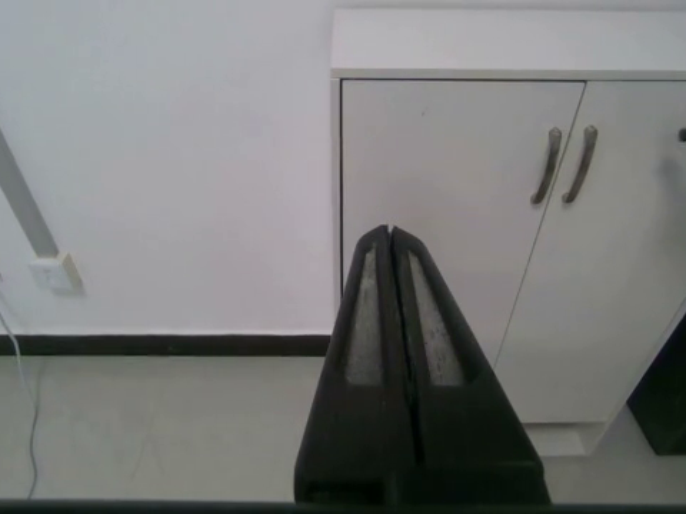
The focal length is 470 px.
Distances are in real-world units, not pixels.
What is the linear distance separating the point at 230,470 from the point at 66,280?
1.541 ft

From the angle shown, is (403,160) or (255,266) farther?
(255,266)

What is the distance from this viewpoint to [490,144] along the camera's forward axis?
1.511 feet

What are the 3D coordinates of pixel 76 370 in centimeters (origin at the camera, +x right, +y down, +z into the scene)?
(-57.8, 24.7, 102.3)

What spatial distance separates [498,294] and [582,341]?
0.171m

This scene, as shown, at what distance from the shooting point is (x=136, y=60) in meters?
0.663

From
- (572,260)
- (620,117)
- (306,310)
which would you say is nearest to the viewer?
(620,117)

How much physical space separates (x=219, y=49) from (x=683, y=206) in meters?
0.612

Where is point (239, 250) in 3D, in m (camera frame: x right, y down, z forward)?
(-0.192, -0.012, 0.874)

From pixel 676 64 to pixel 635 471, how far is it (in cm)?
76.2

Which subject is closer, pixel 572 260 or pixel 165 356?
pixel 572 260

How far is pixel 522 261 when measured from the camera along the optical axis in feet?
1.848

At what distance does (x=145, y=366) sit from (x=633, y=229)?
0.953m

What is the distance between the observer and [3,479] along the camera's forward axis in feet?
2.820

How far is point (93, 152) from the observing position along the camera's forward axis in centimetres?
74.8

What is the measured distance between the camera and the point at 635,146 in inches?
18.46

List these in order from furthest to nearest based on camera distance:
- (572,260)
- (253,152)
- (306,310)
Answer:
(306,310), (253,152), (572,260)

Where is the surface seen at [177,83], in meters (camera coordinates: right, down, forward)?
(-0.238, -0.250, 0.683)

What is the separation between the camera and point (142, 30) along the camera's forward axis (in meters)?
0.640

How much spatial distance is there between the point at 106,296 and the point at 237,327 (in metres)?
0.265

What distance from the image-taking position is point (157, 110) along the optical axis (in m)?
0.707

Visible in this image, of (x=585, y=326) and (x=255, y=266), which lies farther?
(x=255, y=266)

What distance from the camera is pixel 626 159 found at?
1.564ft
